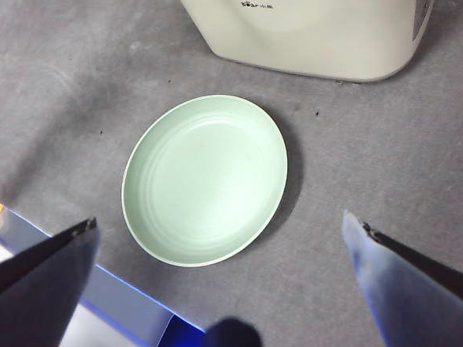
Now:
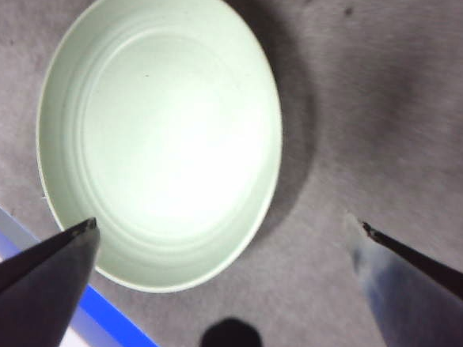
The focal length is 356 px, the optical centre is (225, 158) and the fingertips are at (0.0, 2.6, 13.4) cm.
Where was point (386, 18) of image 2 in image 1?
[335, 116]
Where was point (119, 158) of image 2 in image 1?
[177, 193]
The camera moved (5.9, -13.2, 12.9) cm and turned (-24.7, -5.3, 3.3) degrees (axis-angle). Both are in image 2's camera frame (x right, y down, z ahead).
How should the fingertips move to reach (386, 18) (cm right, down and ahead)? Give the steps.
In image 1: (335, 116)
Lens distortion: small
Corrected for the turn = (335, 116) rotated by (24.7, 5.3, -3.3) degrees = (387, -74)
Parallax in y = -74 - 18 = -92 px
Pixels from centre = -74 - 158 = -232 px
Depth = (focal length * move down - pixels from centre * move ahead) / parallax = (356 * (-13.2) - (-232) * 12.9) / (-92) = (-4699.2 - (-2992.8)) / (-92) = -1706.4 / (-92) = 18.5 cm
Right of the camera = (x - centre x) * depth / focal length = (386 - 225) * 18.5 / 356 = 8.4 cm
Down from the camera = (y - centre y) * depth / focal length = (18 - 158) * 18.5 / 356 = -7.3 cm
From the fingertips = (right, down, depth) - fingertips = (8.4, -7.3, 18.5) - (0.0, 2.6, 13.4) = (8.4, -9.9, 5.1) cm
If I closed now, would that point be between the fingertips? no
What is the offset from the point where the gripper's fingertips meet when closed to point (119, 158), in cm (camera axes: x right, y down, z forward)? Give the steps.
In image 1: (177, 193)
Lens distortion: small
Corrected for the turn = (177, 193) rotated by (24.7, 5.3, -3.3) degrees = (207, 37)
Parallax in y = 37 - 158 = -121 px
Pixels from centre = 37 - 158 = -121 px
Depth = (focal length * move down - pixels from centre * move ahead) / parallax = (356 * (-13.2) - (-121) * 12.9) / (-121) = (-4699.2 - (-1560.9)) / (-121) = -3138.3 / (-121) = 25.9 cm
Right of the camera = (x - centre x) * depth / focal length = (119 - 225) * 25.9 / 356 = -7.7 cm
Down from the camera = (y - centre y) * depth / focal length = (158 - 158) * 25.9 / 356 = 0.0 cm
From the fingertips = (right, down, depth) - fingertips = (-7.7, 0.0, 25.9) - (0.0, 2.6, 13.4) = (-7.7, -2.6, 12.5) cm
If I closed now, would that point be between the fingertips? no
